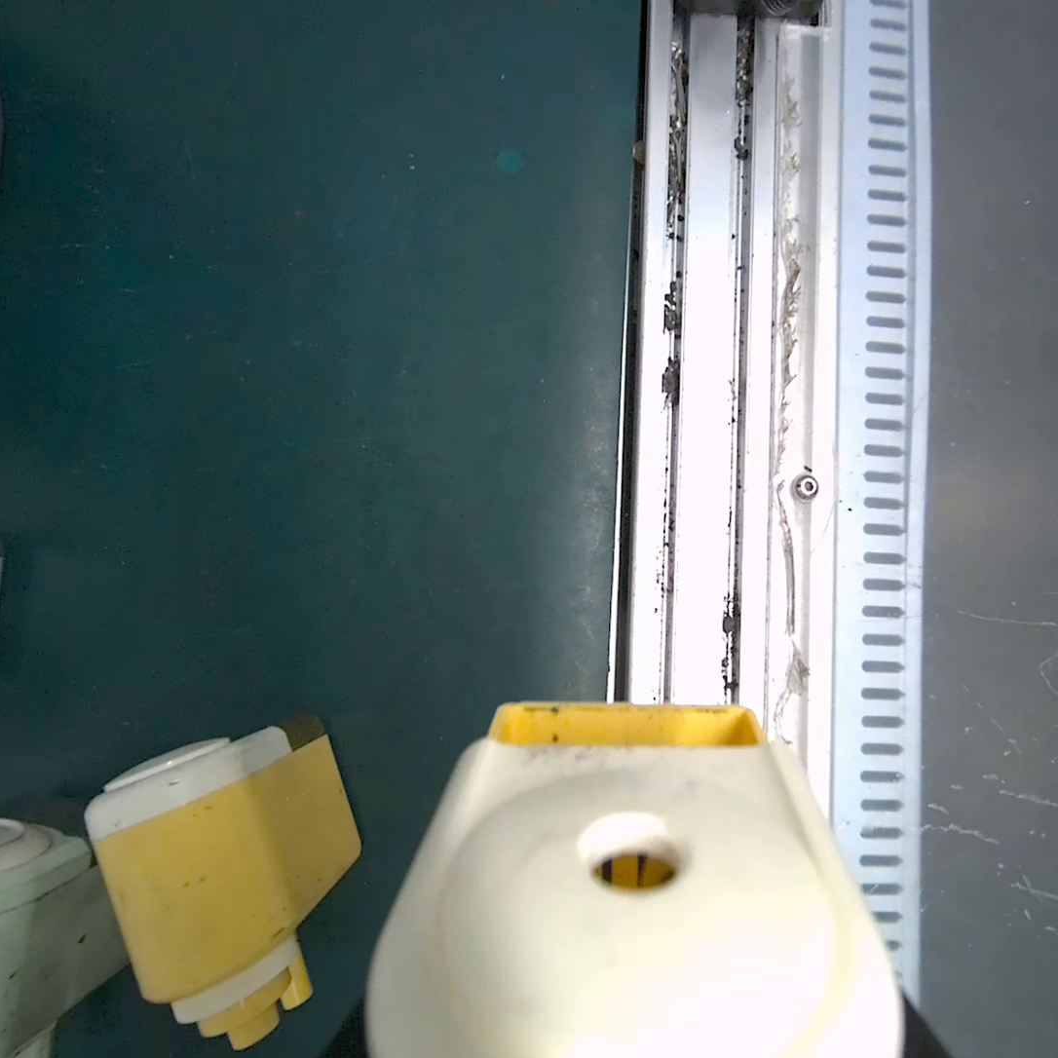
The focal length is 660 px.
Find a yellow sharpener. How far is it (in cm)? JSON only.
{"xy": [224, 834], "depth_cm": 19.7}
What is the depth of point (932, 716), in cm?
28.3
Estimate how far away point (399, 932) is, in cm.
6.3
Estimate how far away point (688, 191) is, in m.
0.296
